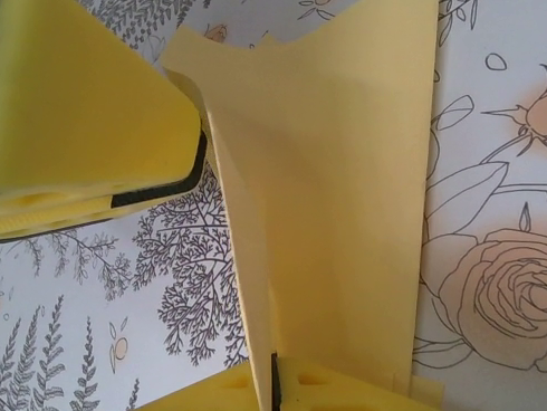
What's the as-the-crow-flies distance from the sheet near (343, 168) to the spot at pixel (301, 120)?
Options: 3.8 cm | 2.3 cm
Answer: 2.3 cm
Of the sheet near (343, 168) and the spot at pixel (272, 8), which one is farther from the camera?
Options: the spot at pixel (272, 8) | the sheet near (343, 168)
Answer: the spot at pixel (272, 8)
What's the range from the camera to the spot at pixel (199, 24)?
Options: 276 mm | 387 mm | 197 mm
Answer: 197 mm
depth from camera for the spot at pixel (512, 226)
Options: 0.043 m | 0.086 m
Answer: 0.086 m
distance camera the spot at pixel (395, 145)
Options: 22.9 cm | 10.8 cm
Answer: 10.8 cm
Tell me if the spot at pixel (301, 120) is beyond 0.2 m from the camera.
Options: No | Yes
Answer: No
